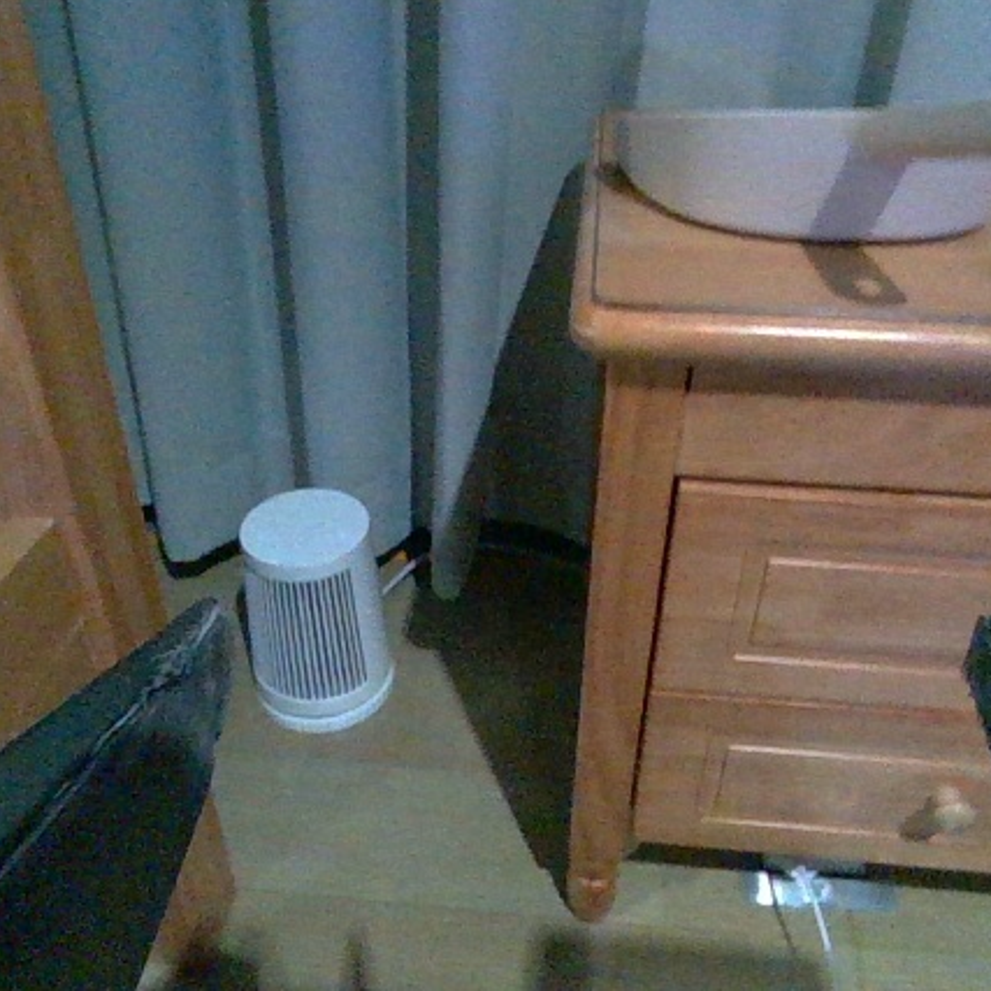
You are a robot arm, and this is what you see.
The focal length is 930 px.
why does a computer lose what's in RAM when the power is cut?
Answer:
RAM is volatile, so it needs constant power to hold its data.
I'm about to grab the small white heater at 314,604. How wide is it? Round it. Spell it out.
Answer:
four inches
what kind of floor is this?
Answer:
pale wood-look floor
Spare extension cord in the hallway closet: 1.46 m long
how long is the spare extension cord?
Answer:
1.46 m
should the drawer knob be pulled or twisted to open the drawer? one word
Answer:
Pull
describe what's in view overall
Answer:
A white, slatted, tapered appliance stands on a pale wood-look floor in front of blue-grey curtains. To the right is a wooden cabinet with drawers and a pale rounded object on top. Dark gripper parts show at the edges, and there's more wooden furniture on the left.
